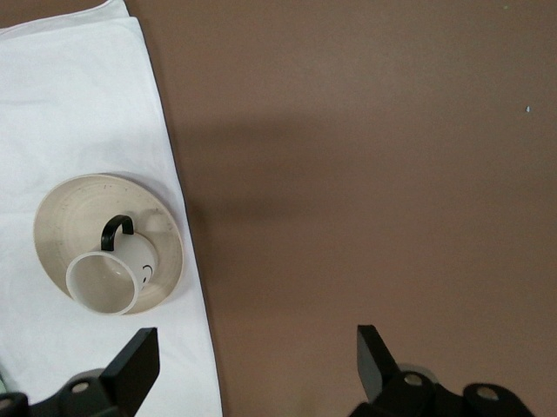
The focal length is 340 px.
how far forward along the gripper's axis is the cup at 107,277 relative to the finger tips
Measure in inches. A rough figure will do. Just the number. 13
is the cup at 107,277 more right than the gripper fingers No.
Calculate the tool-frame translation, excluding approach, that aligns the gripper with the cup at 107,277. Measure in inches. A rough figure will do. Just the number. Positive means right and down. [-10, 3]
